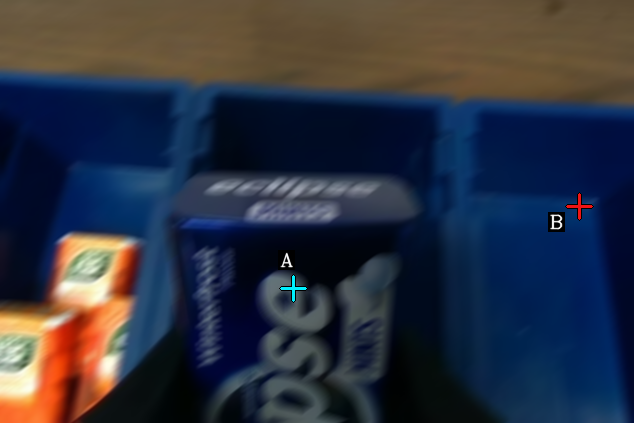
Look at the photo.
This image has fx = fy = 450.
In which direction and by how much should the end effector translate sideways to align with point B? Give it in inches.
right 5.5

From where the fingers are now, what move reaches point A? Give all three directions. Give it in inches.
left 0.0 / up 1.1 / back 0.9

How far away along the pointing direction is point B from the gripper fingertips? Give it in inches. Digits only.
4.9

